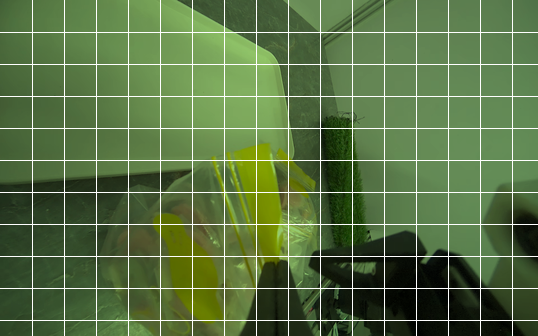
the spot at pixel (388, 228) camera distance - 677mm
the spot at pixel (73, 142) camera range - 180mm
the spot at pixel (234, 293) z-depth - 100mm
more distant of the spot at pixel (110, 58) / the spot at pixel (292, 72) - the spot at pixel (292, 72)
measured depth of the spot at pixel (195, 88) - 282mm
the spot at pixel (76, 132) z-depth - 183mm
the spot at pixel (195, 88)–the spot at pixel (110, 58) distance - 98mm
